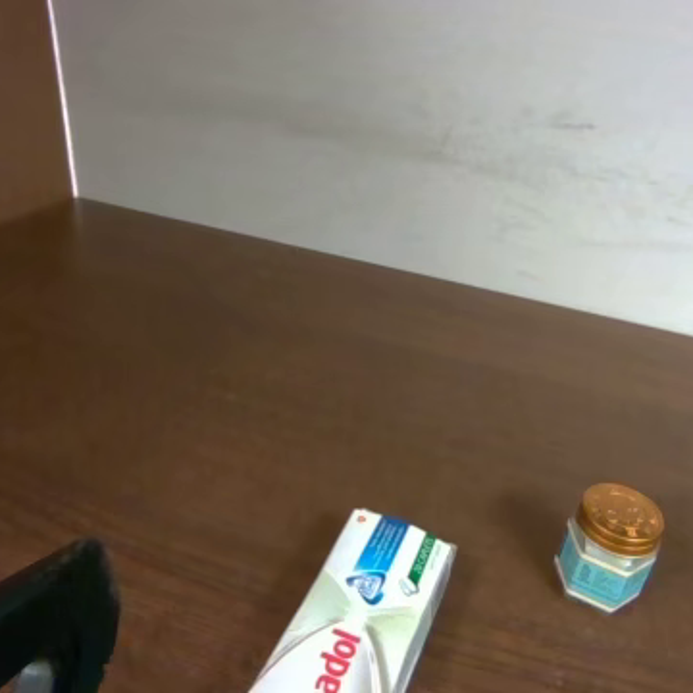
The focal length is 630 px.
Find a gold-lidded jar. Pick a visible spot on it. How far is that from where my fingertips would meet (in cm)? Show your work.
Where the fingertips would meet: at (417, 569), depth ~ 9.5 cm
Gold-lidded jar: at (616, 526), depth ~ 28.8 cm
Forward = object depth - fingertip depth = 28.8 - 9.5 = 19.3 cm
Right of the fingertips ~ 9.0 cm
Down from the fingertips ~ 4.9 cm
Straight-line distance = sqrt(forward**2 + right**2 + down**2) = sqrt(19.3**2 + 9.0**2 + 4.9**2) = 21.9 cm
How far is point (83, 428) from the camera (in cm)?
36.7
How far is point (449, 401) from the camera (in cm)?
44.8
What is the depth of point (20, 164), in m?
0.622
